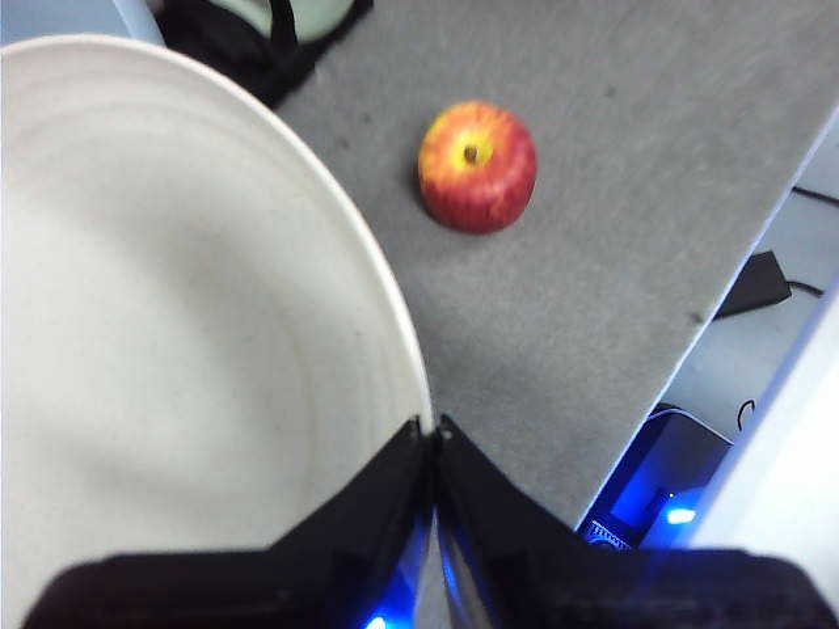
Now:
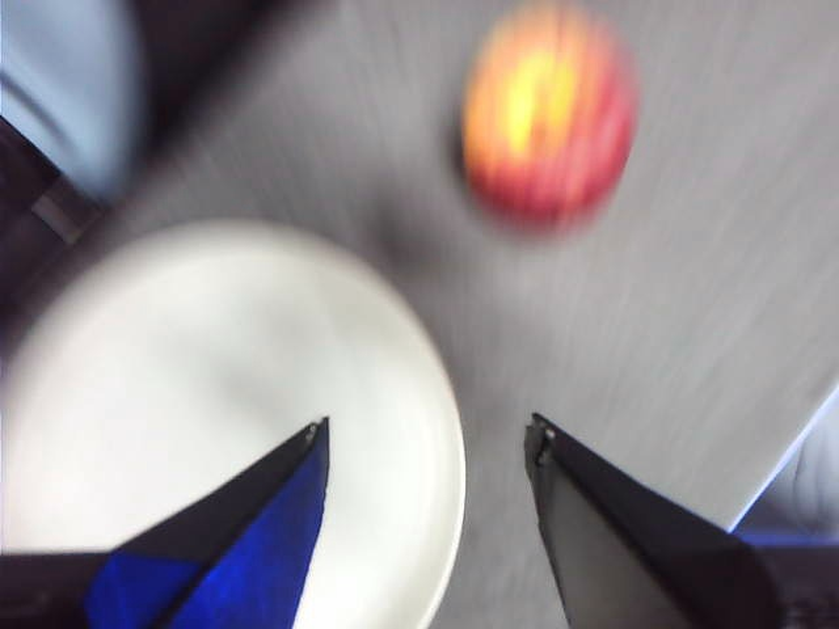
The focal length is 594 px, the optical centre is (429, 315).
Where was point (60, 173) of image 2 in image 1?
hidden
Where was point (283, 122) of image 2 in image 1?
hidden
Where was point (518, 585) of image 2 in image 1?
hidden
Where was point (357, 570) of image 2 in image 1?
hidden
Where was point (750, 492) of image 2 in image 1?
[653, 392]
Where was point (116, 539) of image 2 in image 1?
[181, 482]
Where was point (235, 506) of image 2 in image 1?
on the gripper
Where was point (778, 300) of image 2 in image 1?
[663, 252]
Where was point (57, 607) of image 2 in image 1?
on the gripper
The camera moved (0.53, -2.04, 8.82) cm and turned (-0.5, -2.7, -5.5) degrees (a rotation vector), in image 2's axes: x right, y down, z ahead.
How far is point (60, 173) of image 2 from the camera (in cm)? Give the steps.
Match in image 1: hidden, so can't triangulate
Depth by eye ≈ 30.7 cm
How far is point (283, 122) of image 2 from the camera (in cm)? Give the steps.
Match in image 1: hidden, so can't triangulate
Depth by eye ≈ 32.8 cm
